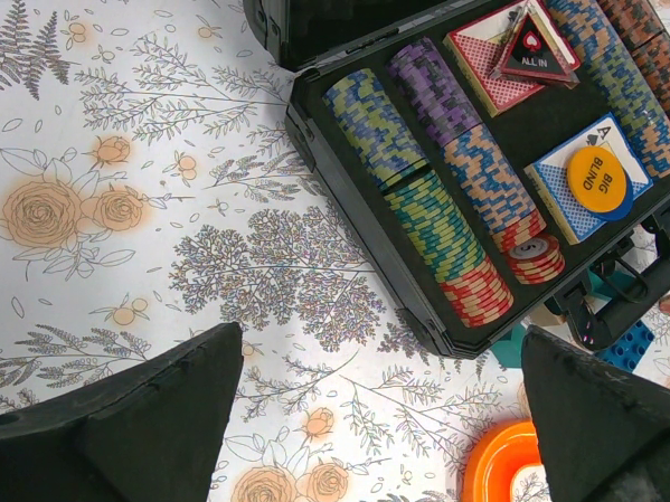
Would the case handle near 597,329 remain out ahead of the end effector after it moves 300 millimetres forward?
=> No.
Is the blue block near 624,354 beyond where the jaws end up after a 200 millimetres advance along their pointing direction?
=> No.
Give me the side offset to the case handle near 597,329, measured from the fingertips.
=> Right: 162 millimetres.
